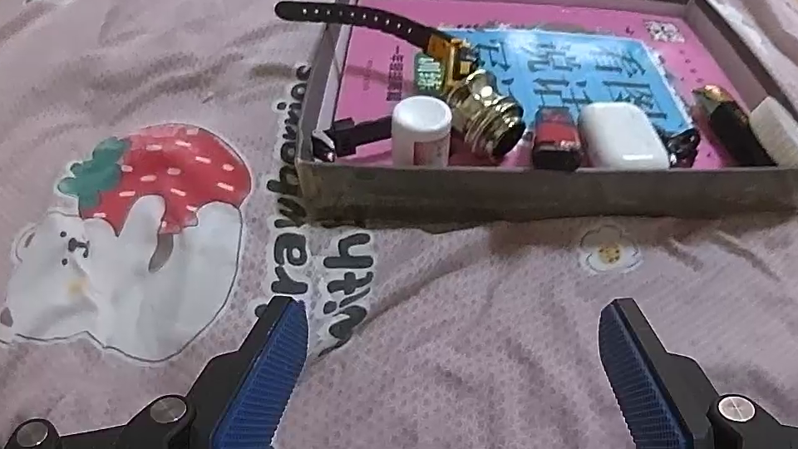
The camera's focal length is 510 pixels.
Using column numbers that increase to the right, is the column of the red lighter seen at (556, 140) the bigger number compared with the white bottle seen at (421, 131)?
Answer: yes
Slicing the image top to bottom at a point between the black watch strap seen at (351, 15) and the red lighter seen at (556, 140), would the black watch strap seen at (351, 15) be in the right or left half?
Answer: left
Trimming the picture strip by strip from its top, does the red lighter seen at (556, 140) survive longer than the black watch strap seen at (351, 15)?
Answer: yes
